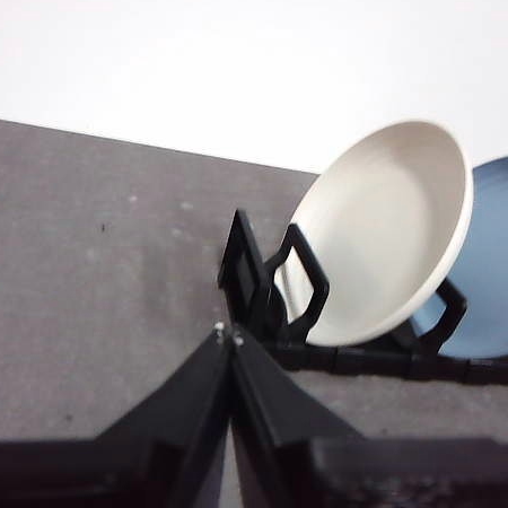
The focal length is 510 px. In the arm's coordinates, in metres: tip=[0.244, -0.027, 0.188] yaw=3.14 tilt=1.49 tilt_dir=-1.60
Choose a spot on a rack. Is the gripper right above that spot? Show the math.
Rack: at (402, 355)
Where the gripper would land: below the image
Error right in the image: about 0.184 m
Error up in the image: about 0.246 m
Image right, in the arm's axes = (cos(yaw), sin(yaw)) = (cos(3.14), sin(3.14)) = (-1.000, 0.002)
Image up, in the arm's axes = (-sin(yaw), cos(yaw)) = (-0.002, -1.000)
Move = error right * image right + error up * image up = 0.184 * (-1.000, 0.002) + 0.246 * (-0.002, -1.000) = (-0.184, -0.246) m
Target = tip + move = (0.244, -0.027) + (-0.184, -0.246) = (0.060, -0.273) m
Distance to move = sqrt((-0.184)^2 + (-0.246)^2) = 0.307 m
Lined up (within 0.02 m)? 0.307 >= 0.02, so no
